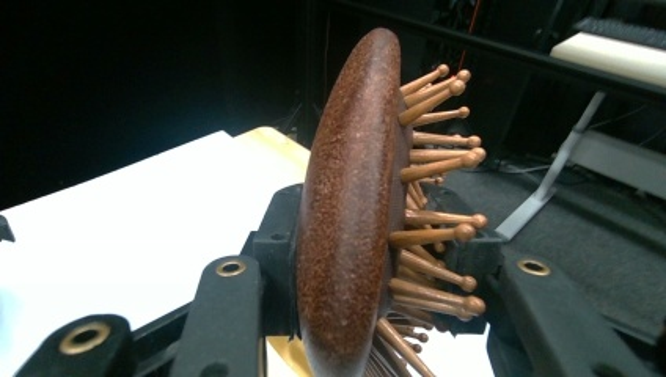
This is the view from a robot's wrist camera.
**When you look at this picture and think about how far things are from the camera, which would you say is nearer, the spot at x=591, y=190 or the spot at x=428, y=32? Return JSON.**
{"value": "spot at x=428, y=32"}

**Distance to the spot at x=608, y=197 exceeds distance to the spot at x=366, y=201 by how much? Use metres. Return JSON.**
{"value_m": 1.56}

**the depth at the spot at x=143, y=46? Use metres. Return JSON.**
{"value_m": 0.97}

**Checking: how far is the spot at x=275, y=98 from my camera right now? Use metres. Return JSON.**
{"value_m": 1.45}

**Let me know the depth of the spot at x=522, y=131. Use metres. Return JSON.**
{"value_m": 1.69}

